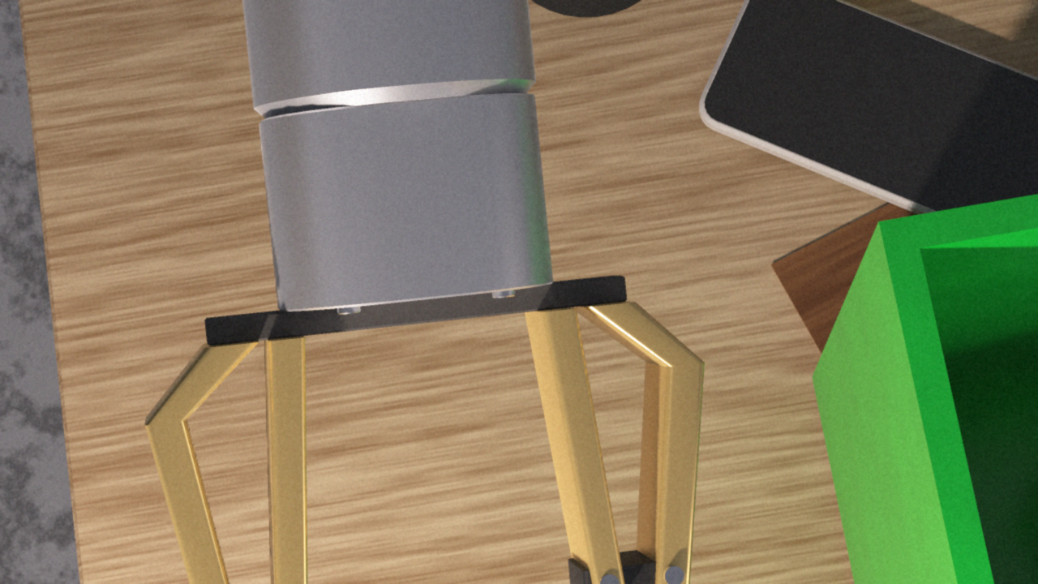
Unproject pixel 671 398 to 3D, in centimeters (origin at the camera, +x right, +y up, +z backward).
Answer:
(3.4, -2.4, -47.4)

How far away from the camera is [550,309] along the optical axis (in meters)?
0.476

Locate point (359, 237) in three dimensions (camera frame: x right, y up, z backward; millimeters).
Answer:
(-34, 12, -447)

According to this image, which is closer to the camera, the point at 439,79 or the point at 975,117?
the point at 439,79

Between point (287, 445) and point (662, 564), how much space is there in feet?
0.292

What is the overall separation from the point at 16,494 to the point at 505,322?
0.873 meters

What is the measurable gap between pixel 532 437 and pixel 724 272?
10.3cm

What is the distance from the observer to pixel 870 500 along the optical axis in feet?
2.400

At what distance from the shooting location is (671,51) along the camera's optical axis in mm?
871

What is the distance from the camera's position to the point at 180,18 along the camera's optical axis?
34.82 inches

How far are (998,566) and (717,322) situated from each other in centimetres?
14.5

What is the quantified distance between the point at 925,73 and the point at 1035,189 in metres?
0.065

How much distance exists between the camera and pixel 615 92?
2.845ft

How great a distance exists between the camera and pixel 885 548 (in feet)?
2.351

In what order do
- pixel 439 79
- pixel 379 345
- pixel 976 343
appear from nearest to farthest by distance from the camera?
pixel 439 79 → pixel 976 343 → pixel 379 345

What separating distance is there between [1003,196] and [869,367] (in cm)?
18.5

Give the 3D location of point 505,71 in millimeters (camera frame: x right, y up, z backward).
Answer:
(-3, 48, -455)

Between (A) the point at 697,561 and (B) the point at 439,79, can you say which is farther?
(A) the point at 697,561

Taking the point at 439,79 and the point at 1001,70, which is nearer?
the point at 439,79

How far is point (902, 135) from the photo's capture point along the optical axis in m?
0.847

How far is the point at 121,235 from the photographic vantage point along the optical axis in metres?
0.862

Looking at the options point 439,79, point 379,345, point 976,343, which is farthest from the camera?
point 379,345

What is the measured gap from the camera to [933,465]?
601mm
